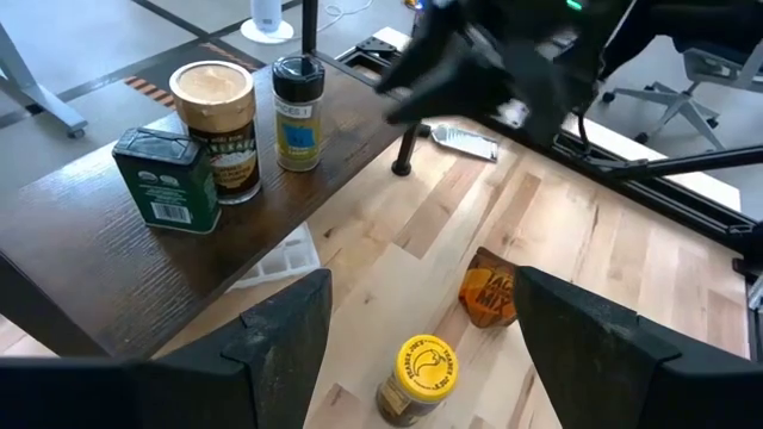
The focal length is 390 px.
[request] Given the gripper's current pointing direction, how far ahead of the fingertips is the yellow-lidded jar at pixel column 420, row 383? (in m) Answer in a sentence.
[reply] Along the tool axis, the yellow-lidded jar at pixel column 420, row 383 sits beyond the tool tip by 0.132m.
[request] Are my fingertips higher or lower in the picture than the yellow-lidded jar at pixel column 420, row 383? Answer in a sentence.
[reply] In the picture, the fingertips appear higher than the yellow-lidded jar at pixel column 420, row 383.
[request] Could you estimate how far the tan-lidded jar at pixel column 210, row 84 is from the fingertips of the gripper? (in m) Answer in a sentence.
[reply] Right now, the tan-lidded jar at pixel column 210, row 84 is 0.255m from the gripper tips.
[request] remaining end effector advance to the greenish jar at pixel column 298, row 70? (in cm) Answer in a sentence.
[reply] Along where the gripper points, the separation between its tips and the greenish jar at pixel column 298, row 70 is 24.9cm.
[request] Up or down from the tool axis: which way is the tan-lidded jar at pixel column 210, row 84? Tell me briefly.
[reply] It's up.
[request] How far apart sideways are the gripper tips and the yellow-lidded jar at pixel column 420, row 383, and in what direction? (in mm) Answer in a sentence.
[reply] For the fingers to line up with the yellow-lidded jar at pixel column 420, row 383, the hand should shift 17mm to the right.
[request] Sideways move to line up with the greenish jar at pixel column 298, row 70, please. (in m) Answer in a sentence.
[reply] In the left-right direction, the greenish jar at pixel column 298, row 70 is displaced from the claw by 0.083m to the left.
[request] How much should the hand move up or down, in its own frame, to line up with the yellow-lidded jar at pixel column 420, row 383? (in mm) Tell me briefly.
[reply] It's 159mm down in the gripper's frame.
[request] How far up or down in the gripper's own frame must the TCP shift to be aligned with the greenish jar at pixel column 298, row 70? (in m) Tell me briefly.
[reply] It's 0.061m up.
